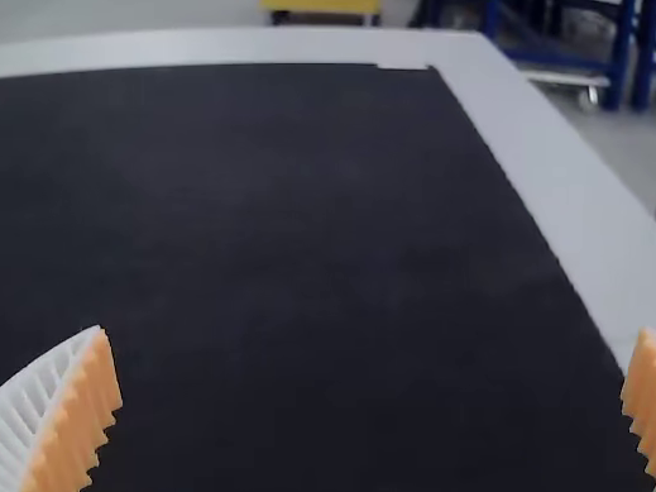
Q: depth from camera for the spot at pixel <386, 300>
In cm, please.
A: I'd say 44.5cm.
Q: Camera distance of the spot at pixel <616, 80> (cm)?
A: It's 306.3cm away.
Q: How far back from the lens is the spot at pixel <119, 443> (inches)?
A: The depth is 12.9in.
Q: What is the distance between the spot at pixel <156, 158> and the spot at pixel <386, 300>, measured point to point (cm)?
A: About 28.2cm apart.
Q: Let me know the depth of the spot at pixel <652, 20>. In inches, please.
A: Looks like 116.3in.
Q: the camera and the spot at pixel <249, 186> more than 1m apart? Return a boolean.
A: False
